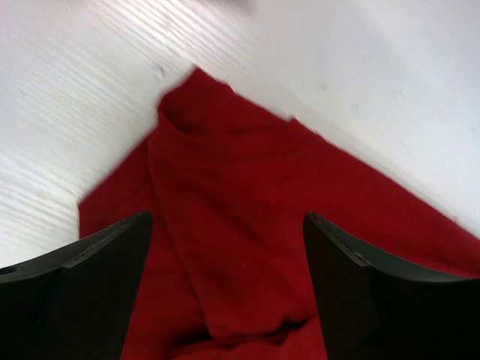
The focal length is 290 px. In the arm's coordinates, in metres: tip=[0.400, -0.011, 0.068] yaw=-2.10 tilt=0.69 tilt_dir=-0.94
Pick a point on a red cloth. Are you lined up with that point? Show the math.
Red cloth: pixel (229, 176)
Where the gripper would land if it went straight down: (206, 193)
Gap right in the image ≈ 0.015 m
Gap up in the image ≈ 0.011 m
Image right, in the arm's axes = (cos(yaw), sin(yaw)) = (cos(-2.10), sin(-2.10)) = (-0.505, -0.863)
Image up, in the arm's axes = (-sin(yaw), cos(yaw)) = (0.863, -0.505)
Move = gap right × image right + gap up × image up = 0.015 × (-0.505, -0.863) + 0.011 × (0.863, -0.505) = (0.002, -0.018) m
Goal = tip + move = (0.400, -0.011) + (0.002, -0.018) = (0.402, -0.029) m
Length of the move = √(0.002² + (-0.018)²) = 0.018 m
Lined up (within 0.02 m)? 0.018 < 0.02, so yes
